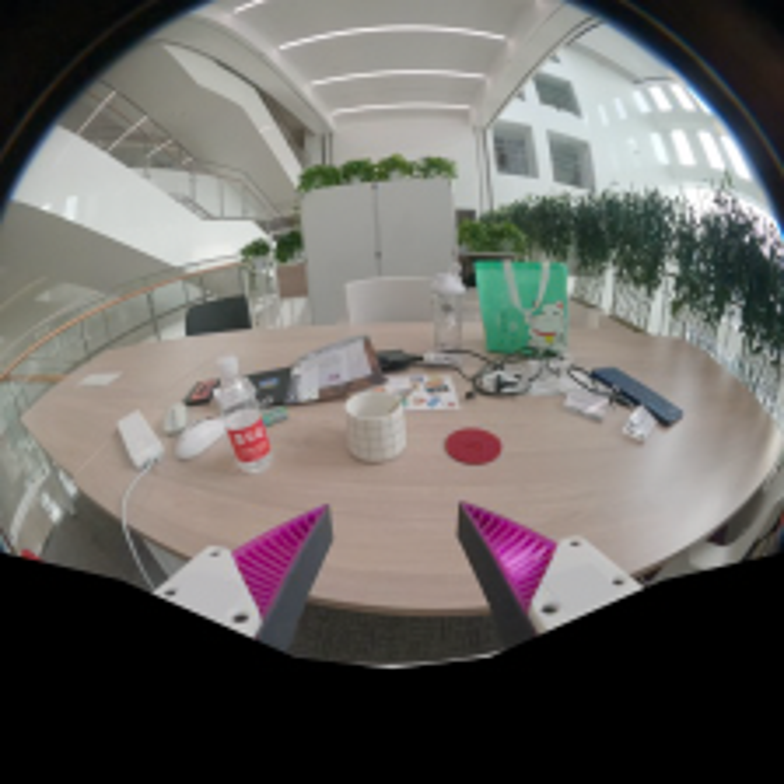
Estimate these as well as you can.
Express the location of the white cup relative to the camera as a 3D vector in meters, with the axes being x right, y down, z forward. (-0.024, 0.047, 0.411)
